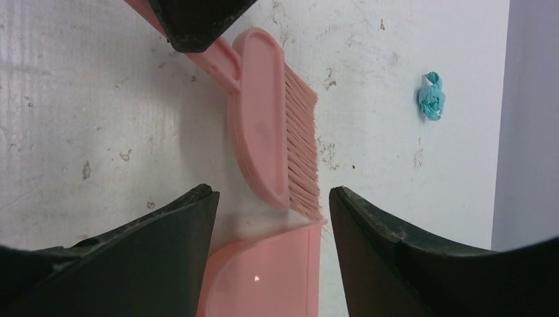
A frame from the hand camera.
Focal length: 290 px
Query: Camera-to-pixel (206, 251) range (millimetres)?
Result: 134 mm
Query: From this vantage point, how far off is pixel (366, 141) (millimetres)?
Result: 300 mm
Query: how much further is pixel (389, 81) than pixel (136, 92) from the cam
Answer in millimetres.
Result: 123 mm
Query: Tell me which of pixel (202, 243) and pixel (360, 191) sits nearer to the lens.
Result: Pixel (202, 243)
Query: Pixel (73, 30) from pixel (136, 92), distance (millimetres)?
Result: 48 mm
Query: What's the straight distance from pixel (366, 141) over to pixel (360, 191) (millimetres)?
Result: 53 mm
Query: i need the depth for pixel (73, 30)
Answer in millimetres.
Result: 170 mm
